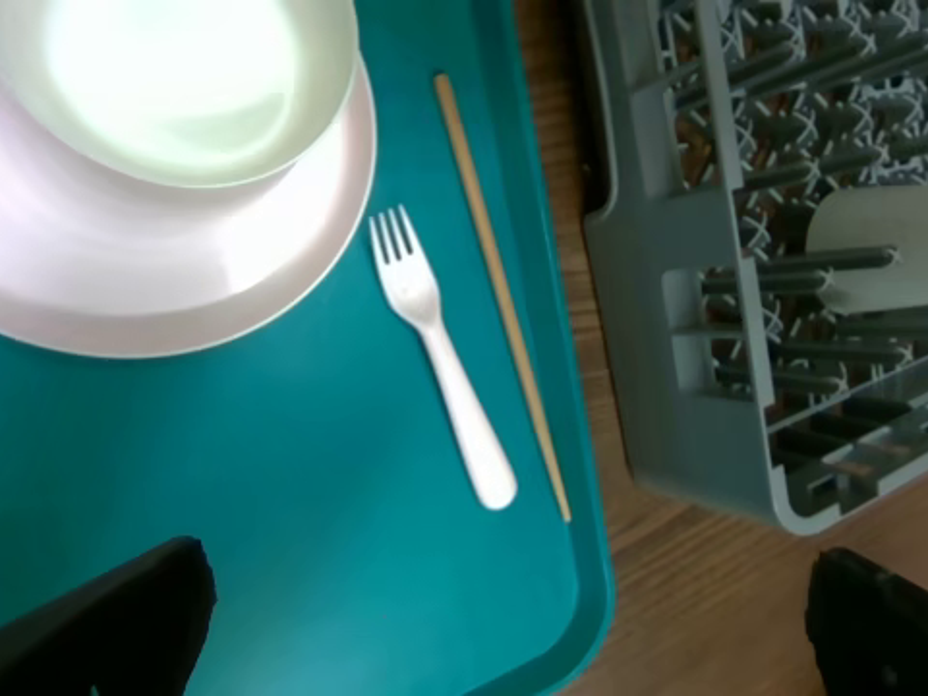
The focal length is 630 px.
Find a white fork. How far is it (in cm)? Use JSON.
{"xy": [408, 283], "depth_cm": 29.7}
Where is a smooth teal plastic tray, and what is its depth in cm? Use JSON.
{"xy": [263, 445], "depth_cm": 28.0}
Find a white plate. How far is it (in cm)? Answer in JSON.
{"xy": [99, 263], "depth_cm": 24.6}
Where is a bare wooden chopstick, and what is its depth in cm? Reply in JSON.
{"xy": [447, 99], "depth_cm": 30.1}
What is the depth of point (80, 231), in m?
0.243
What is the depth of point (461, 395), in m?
0.309
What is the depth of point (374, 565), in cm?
30.6
